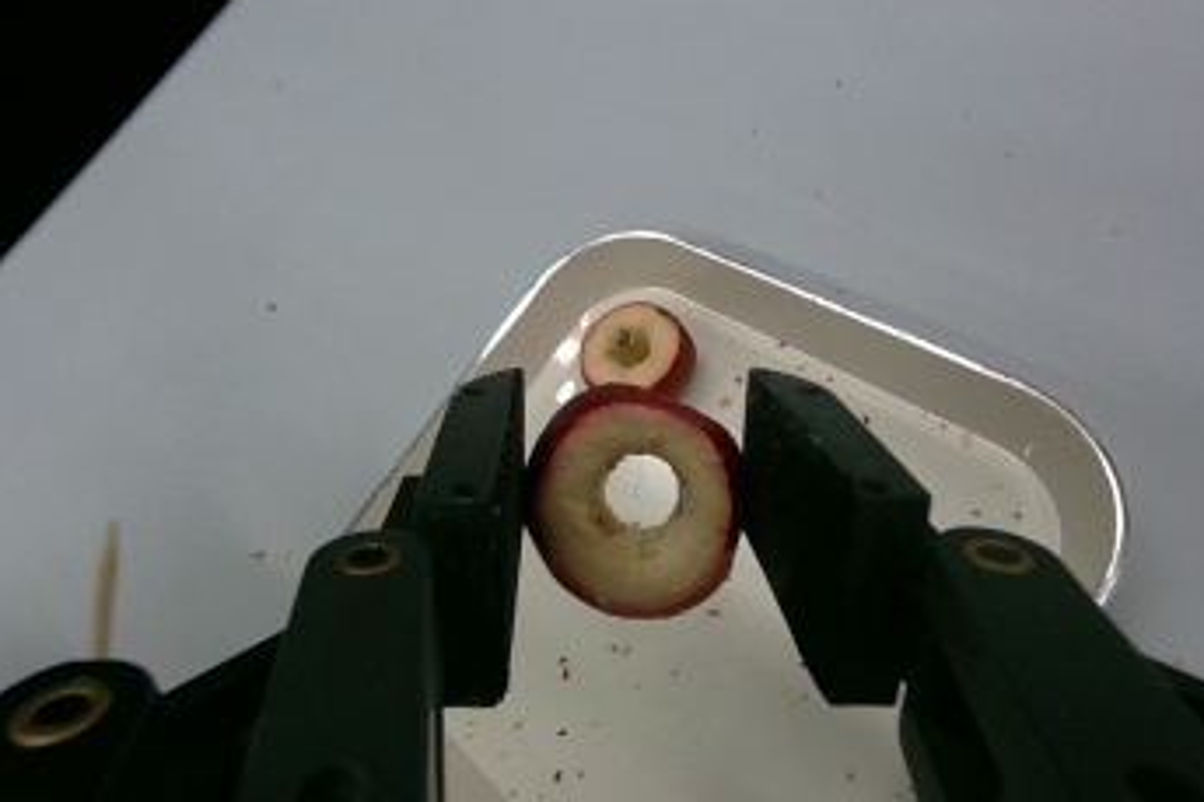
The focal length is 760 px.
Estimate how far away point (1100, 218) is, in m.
0.180
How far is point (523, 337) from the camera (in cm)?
22.0
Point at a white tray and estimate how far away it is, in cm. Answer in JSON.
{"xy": [659, 709], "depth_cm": 17.0}
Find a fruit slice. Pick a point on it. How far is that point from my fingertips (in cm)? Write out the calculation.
Where the fingertips would meet: pixel (629, 425), depth ≈ 11.2 cm
Fruit slice: pixel (638, 569), depth ≈ 7.9 cm
Ahead = object depth - fingertip depth = 7.9 - 11.2 = -3.3 cm
Right of the fingertips ≈ -0.2 cm
Down from the fingertips ≈ 1.3 cm
Total distance = √(ahead² + right² + down²) = √((-3.3)² + (-0.2)² + 1.3²) = 3.6 cm
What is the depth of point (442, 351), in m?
0.248
